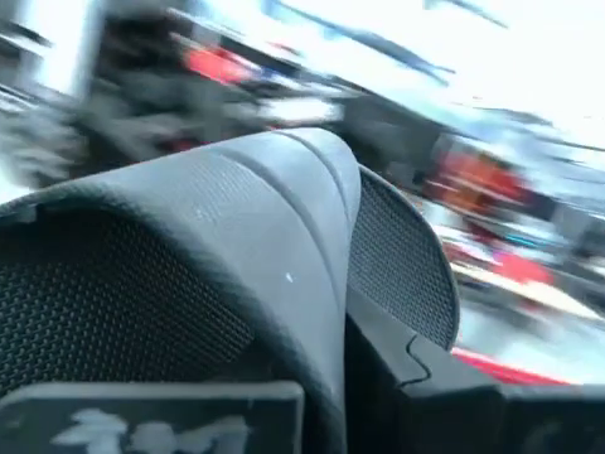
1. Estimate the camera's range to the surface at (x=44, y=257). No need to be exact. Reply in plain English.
The distance between the lens and the surface at (x=44, y=257) is 8 centimeters.
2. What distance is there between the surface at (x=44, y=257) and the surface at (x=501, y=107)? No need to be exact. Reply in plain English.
The real-world distance between the surface at (x=44, y=257) and the surface at (x=501, y=107) is approximately 444 centimeters.
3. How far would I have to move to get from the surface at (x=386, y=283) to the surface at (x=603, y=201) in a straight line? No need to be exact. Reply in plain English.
A straight line from the surface at (x=386, y=283) to the surface at (x=603, y=201) would be 468 centimeters long.
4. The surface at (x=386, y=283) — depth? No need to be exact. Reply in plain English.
The surface at (x=386, y=283) sits 15 centimeters from the camera.
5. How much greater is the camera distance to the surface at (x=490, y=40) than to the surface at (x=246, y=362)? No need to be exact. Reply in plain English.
How much farther the surface at (x=490, y=40) is than the surface at (x=246, y=362) from the camera: 376 centimeters.
